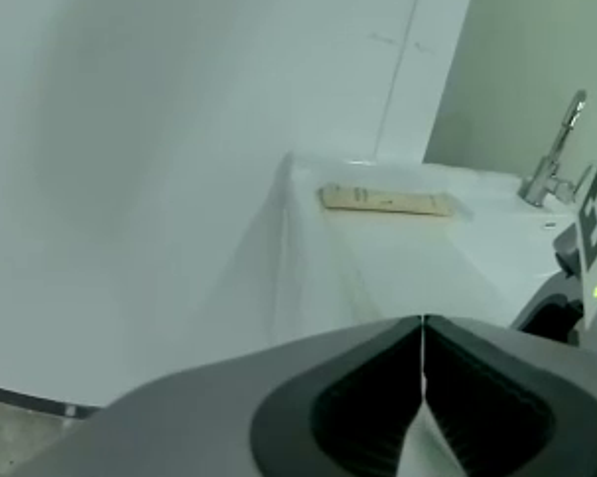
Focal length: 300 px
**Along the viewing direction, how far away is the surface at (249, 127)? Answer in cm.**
42.1 centimetres.

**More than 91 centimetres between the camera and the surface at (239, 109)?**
No.

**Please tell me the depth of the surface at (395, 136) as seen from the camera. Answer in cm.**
44.3 centimetres.

